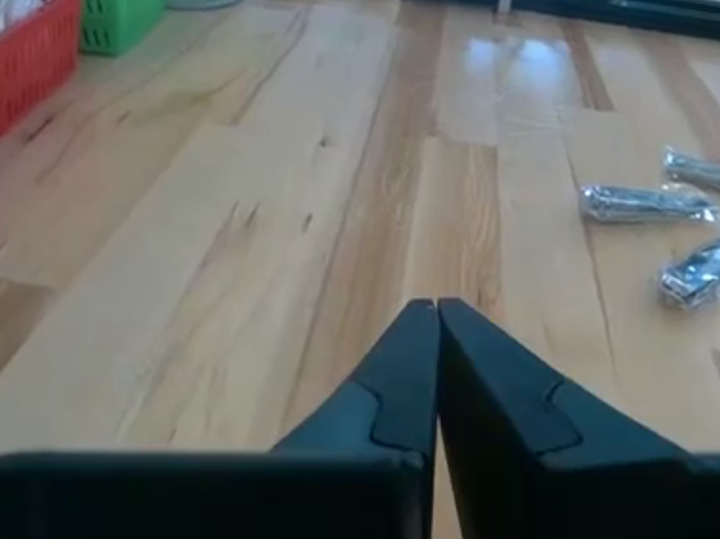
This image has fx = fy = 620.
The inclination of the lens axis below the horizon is 41 deg.
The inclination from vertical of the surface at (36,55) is 12 deg.
